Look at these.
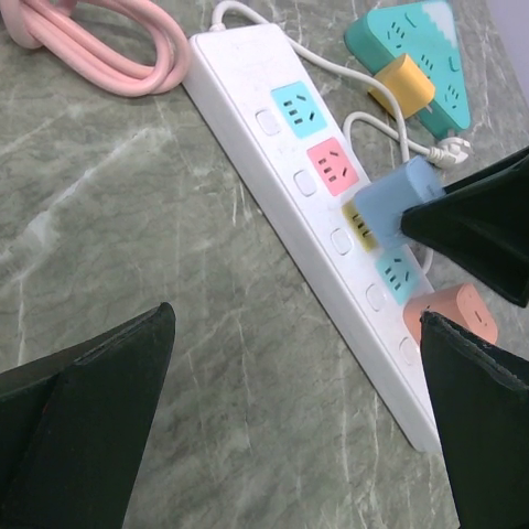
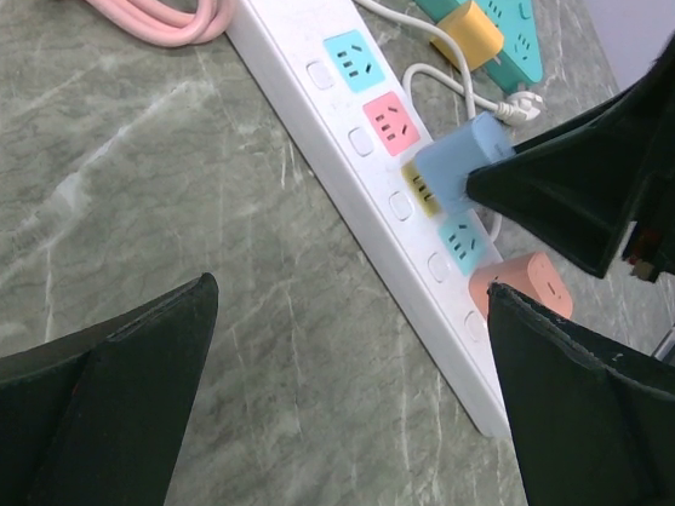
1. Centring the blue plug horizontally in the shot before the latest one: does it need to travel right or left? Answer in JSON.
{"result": "left"}
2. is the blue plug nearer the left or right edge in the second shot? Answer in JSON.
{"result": "right"}
